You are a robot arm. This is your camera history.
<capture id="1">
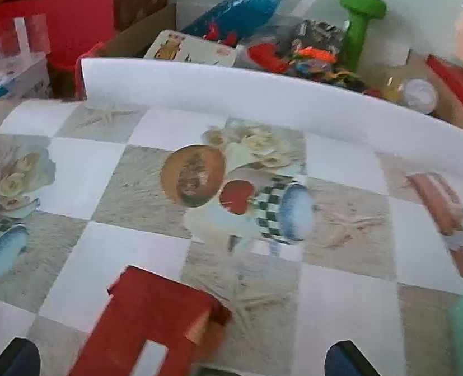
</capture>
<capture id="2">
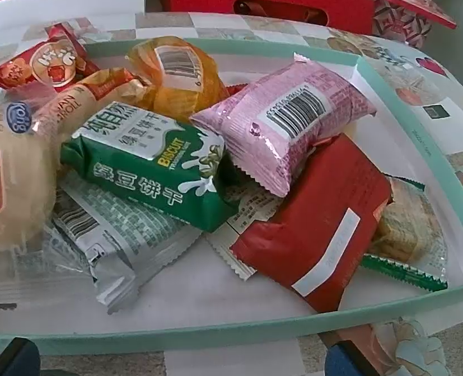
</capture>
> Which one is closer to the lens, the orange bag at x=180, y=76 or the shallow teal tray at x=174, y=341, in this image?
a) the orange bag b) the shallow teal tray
b
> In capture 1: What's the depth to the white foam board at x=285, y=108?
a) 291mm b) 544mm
a
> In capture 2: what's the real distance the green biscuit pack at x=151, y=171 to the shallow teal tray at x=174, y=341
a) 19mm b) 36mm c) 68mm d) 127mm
c
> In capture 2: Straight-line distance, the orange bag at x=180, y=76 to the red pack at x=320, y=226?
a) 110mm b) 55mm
a
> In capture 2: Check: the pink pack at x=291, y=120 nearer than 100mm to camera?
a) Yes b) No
b
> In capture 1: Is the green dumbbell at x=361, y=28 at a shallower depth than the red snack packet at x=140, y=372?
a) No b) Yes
a
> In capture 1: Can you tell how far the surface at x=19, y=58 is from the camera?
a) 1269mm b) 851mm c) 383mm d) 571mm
c
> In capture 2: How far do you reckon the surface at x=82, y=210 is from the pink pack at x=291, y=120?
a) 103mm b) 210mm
a
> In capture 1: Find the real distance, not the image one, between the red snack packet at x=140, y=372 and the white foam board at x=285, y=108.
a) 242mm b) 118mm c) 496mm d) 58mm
a
